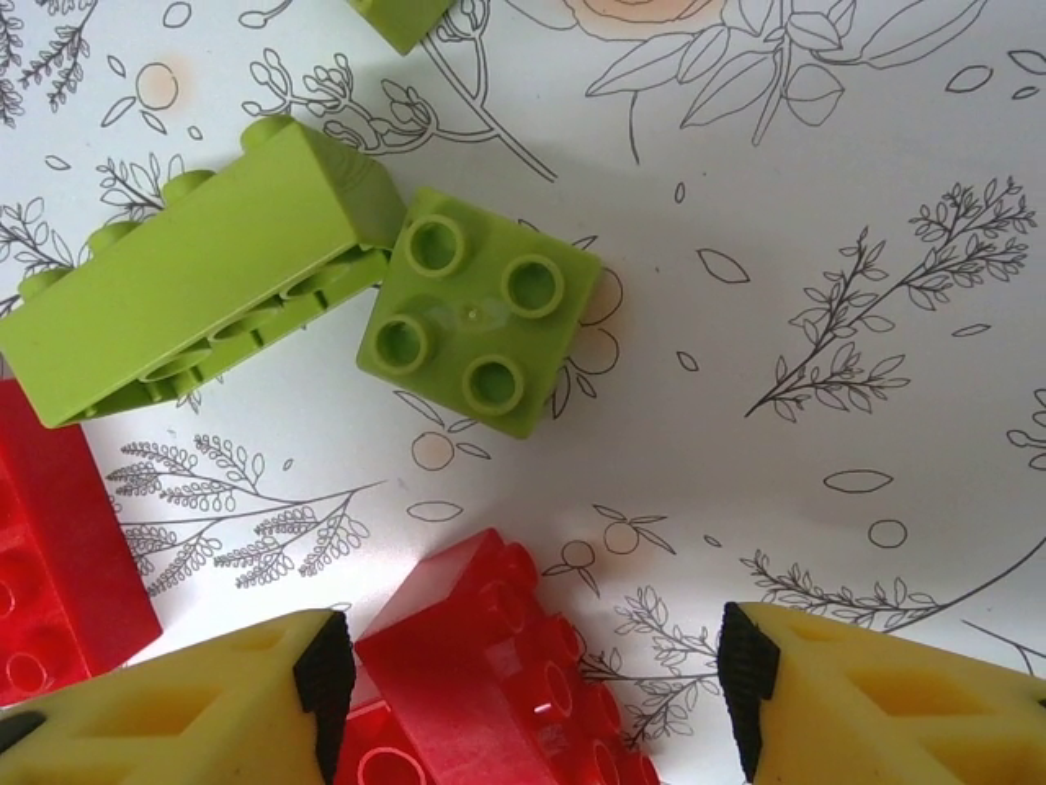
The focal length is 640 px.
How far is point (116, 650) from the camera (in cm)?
13.3
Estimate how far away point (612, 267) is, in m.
0.115
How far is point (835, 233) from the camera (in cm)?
10.8
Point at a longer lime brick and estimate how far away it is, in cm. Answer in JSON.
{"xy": [255, 246], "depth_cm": 9.2}
